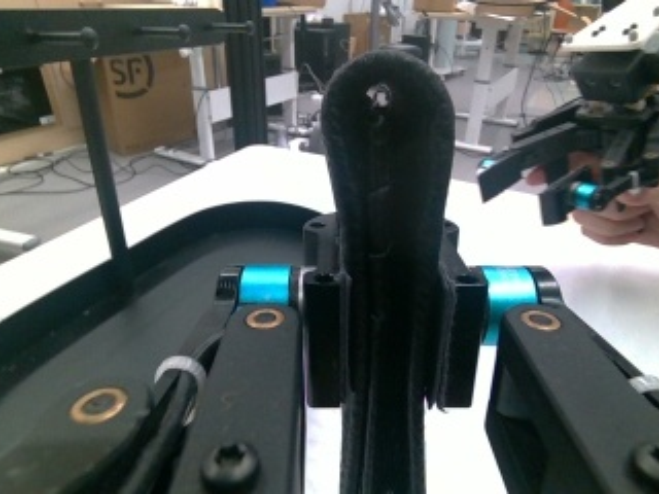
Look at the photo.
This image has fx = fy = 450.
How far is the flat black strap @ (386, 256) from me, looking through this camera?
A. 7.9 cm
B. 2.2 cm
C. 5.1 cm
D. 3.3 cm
A
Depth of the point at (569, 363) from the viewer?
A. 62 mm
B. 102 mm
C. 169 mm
A
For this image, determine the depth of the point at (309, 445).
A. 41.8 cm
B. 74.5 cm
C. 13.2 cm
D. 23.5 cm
D
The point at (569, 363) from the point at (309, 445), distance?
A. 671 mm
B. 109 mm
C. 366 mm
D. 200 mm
D
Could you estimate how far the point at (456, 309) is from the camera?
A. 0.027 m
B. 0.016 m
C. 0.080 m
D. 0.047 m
C
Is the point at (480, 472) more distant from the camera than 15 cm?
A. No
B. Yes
B
